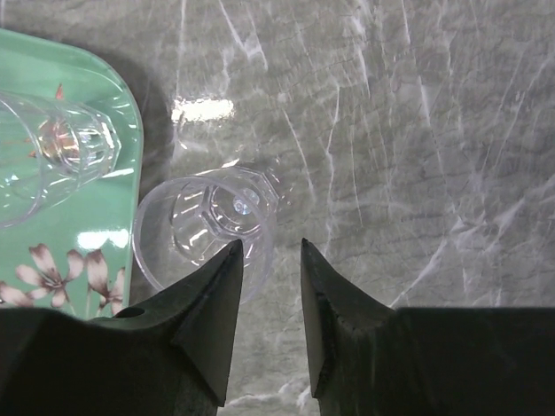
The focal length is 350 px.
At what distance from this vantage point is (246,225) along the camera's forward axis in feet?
0.732

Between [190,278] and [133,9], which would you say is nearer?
[190,278]

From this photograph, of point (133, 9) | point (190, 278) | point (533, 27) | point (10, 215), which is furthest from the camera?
point (10, 215)

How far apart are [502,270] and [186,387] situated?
0.671 ft

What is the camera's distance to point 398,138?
0.194 meters

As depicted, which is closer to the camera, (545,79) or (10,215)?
(545,79)

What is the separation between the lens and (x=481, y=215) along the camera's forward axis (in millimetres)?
198

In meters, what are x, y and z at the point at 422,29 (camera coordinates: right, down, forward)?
(0.074, -0.092, 0.176)

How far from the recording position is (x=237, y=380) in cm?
26.1

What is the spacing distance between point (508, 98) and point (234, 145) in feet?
0.496

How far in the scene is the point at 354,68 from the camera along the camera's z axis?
187 mm

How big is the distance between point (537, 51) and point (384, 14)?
0.258ft

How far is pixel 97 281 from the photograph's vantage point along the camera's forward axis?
9.82 inches

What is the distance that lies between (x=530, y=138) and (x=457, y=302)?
4.10 inches

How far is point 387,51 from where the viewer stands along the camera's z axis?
182mm

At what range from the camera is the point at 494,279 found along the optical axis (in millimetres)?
208

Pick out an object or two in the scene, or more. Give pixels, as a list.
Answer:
- stemmed glass (209, 225)

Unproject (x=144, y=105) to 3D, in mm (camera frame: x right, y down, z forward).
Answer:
(-80, -62, 211)
